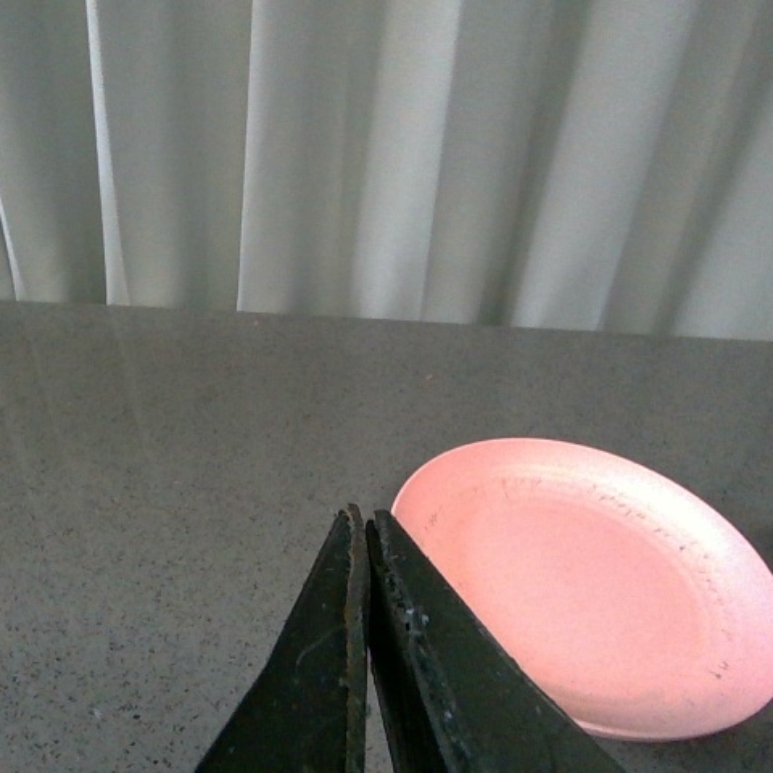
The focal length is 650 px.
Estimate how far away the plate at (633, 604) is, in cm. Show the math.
Actual size ≈ 22.2 cm
Edges: (474, 444), (746, 716)
Apparent size = √((746 - 474)² + (716 - 444)²) = 385 px
Depth = focal length × actual size / apparent size = 650 × 22.2 / 385 = 37.5 cm
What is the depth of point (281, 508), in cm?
45.3
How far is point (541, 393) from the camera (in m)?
0.593
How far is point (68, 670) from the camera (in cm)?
34.1
